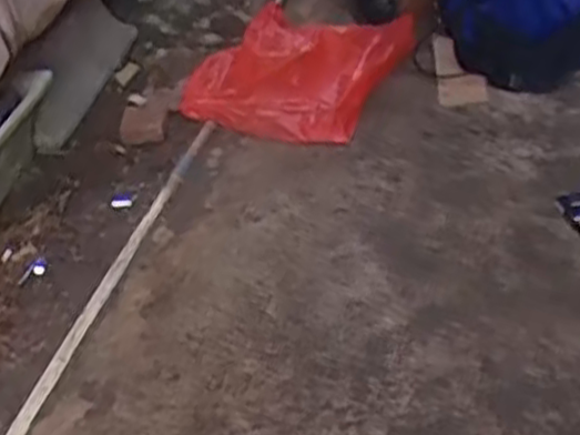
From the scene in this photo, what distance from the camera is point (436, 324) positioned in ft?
3.630

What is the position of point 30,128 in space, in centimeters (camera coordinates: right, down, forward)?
(-43.7, -15.0, 137.1)

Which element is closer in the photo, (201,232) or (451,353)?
(451,353)

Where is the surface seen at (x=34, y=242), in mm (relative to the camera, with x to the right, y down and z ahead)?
(-391, 38, 1250)

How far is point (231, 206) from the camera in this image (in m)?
1.338

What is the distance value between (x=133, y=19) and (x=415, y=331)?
938mm

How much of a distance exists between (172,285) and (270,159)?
35.0cm

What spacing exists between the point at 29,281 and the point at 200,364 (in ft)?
1.020

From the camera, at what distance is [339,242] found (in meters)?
1.248

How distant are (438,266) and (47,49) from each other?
2.437 ft

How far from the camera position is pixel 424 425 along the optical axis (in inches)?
38.16

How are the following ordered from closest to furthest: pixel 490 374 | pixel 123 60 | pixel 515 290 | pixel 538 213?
pixel 490 374 < pixel 515 290 < pixel 538 213 < pixel 123 60

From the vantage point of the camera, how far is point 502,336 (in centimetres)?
110.2

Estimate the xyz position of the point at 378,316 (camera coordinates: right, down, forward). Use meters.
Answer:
(0.121, 0.135, 1.125)

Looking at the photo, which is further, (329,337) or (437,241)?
(437,241)

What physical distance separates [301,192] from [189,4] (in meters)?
0.552

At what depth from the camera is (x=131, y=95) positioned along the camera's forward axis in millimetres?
1601

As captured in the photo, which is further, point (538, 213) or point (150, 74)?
point (150, 74)

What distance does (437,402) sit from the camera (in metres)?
0.999

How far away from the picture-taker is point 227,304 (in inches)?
45.56

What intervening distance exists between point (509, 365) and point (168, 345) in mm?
444

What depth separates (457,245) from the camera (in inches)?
49.85

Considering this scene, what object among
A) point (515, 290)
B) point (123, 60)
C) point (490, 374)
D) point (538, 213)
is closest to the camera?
point (490, 374)
